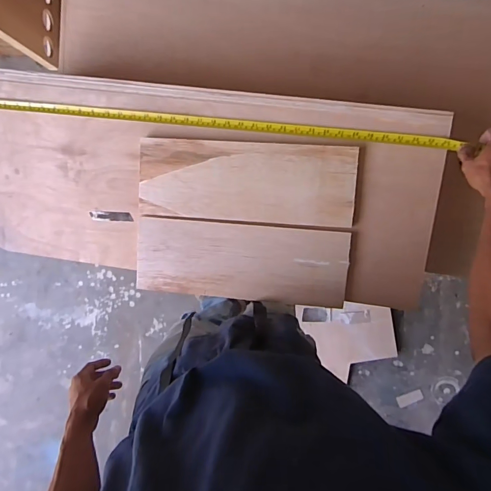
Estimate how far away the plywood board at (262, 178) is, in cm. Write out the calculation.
Edges: (139, 177), (356, 187)
Real span ~ 39.4 cm
Span in the image = sqrt((356 - 139)**2 + (187 - 177)**2) = 217 px
Focal length ~ 390 px
Depth = focal length * real span / span in the image = 390 * 39.4 / 217 = 70.8 cm
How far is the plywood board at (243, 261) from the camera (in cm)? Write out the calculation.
Edges: (137, 253), (347, 270)
Real span ~ 39.0 cm
Span in the image = sqrt((347 - 137)**2 + (270 - 253)**2) = 211 px
Depth = focal length * real span / span in the image = 390 * 39.0 / 211 = 72.1 cm
